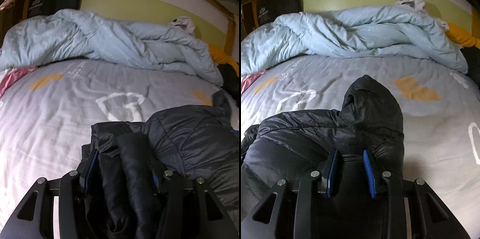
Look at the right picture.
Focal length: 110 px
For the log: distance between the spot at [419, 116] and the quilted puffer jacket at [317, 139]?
19.7 cm
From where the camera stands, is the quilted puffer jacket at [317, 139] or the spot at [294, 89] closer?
The quilted puffer jacket at [317, 139]
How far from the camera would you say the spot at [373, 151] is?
11.2 cm
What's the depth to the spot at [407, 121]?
20.6 cm
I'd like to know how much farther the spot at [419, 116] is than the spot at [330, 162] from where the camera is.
12.7 cm
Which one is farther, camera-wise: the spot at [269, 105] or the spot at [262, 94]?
The spot at [262, 94]
